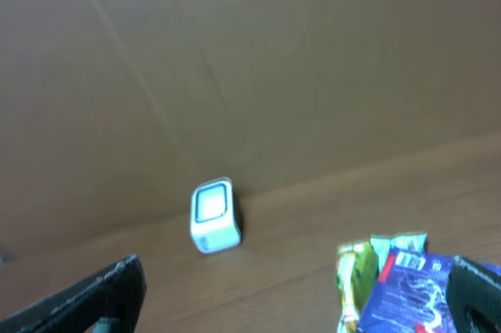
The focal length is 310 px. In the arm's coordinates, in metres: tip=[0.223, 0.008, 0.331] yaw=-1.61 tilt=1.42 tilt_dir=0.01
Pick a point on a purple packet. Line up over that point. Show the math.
Purple packet: at (407, 309)
Spot straight below the gripper: below the image
Error right in the image ≈ 0.040 m
Error up in the image ≈ 0.127 m
Image right, in the arm's axes = (cos(yaw), sin(yaw)) = (cos(-1.61), sin(-1.61)) = (-0.039, -0.999)
Image up, in the arm's axes = (-sin(yaw), cos(yaw)) = (0.999, -0.039)
Move = error right × image right + error up × image up = 0.040 × (-0.039, -0.999) + 0.127 × (0.999, -0.039) = (0.125, -0.045) m
Target = tip + move = (0.223, 0.008) + (0.125, -0.045) = (0.348, -0.037) m
Distance to move = √(0.125² + (-0.045)²) = 0.133 m
Lined up before moving (within 0.02 m)? 0.133 ≥ 0.02, so no
